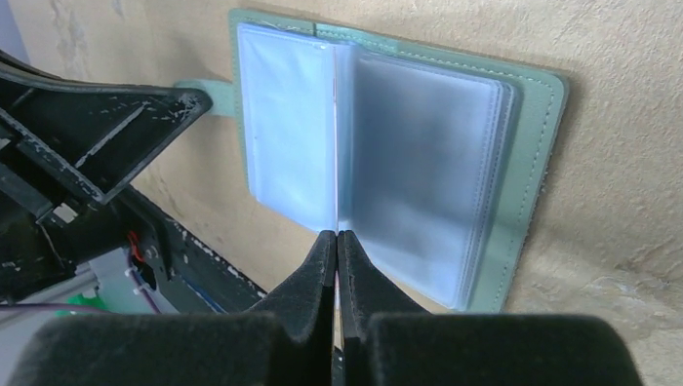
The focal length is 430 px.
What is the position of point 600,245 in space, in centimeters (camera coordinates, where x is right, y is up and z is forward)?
(8.0, -1.6, 13.0)

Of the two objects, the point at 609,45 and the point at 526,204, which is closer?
the point at 609,45

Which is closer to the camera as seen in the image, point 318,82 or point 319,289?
point 319,289

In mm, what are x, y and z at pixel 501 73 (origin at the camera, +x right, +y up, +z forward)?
(49, 37, 131)

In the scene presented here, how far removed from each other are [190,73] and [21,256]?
25.1 centimetres

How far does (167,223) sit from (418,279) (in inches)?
11.26

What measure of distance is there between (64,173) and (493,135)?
20.5cm

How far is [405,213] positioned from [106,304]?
0.793 metres

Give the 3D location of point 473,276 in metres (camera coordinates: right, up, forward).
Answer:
(0.052, -0.033, 0.166)

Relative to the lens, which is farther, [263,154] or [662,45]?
[263,154]

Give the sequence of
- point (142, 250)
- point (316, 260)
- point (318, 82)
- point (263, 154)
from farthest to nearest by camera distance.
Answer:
point (142, 250) > point (263, 154) > point (318, 82) > point (316, 260)

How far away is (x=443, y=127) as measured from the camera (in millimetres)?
150

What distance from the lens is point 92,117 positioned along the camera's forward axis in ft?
0.736

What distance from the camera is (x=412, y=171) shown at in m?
0.167

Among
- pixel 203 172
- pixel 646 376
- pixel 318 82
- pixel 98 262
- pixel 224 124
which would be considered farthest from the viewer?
pixel 98 262

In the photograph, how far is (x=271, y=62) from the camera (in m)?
0.191

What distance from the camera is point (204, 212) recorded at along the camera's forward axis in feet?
1.101

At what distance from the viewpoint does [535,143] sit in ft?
0.428

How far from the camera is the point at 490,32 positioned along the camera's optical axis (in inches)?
5.12

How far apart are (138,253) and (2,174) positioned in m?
0.279

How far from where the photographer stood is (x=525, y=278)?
153mm

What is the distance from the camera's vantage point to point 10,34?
563 millimetres

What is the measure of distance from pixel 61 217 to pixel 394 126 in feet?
0.556
